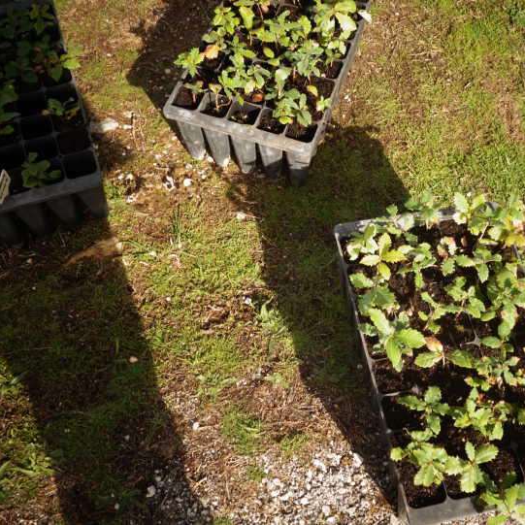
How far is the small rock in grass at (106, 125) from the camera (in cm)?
353.1
